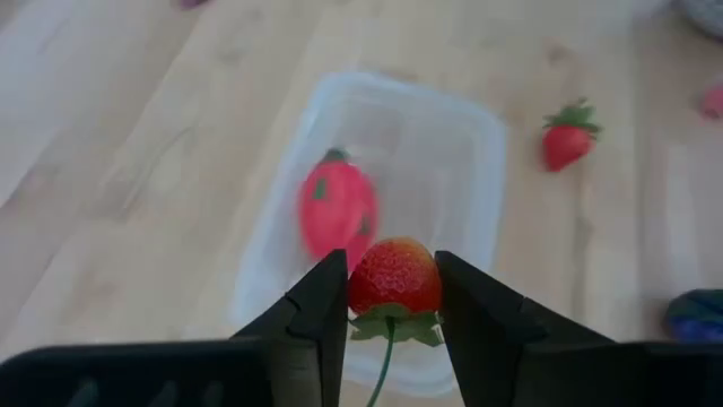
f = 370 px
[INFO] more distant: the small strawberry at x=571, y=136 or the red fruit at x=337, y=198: small strawberry
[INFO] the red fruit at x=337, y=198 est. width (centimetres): 5
